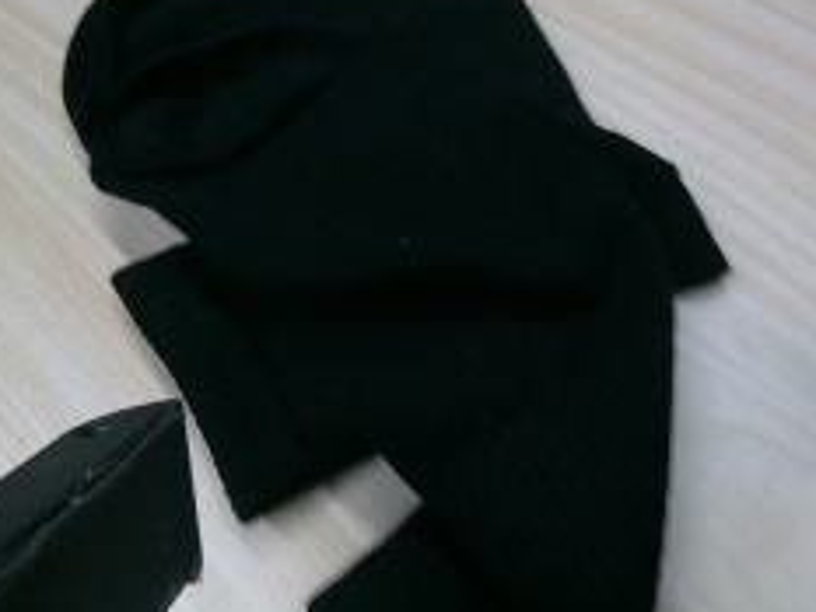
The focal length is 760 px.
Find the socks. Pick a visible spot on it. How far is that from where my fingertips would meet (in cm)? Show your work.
Where the fingertips would meet: pixel (556, 421), depth ≈ 11.2 cm
Socks: pixel (422, 257), depth ≈ 17.9 cm
Ahead = object depth - fingertip depth = 17.9 - 11.2 = 6.7 cm
Right of the fingertips ≈ -2.6 cm
Down from the fingertips ≈ -3.5 cm
Straight-line distance = sqrt(ahead^2 + right^2 + down^2) = sqrt(6.7^2 + (-2.6)^2 + (-3.5)^2) = 8.0 cm
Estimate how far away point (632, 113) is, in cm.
19.8
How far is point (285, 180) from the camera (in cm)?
19.6
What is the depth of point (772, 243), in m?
0.18
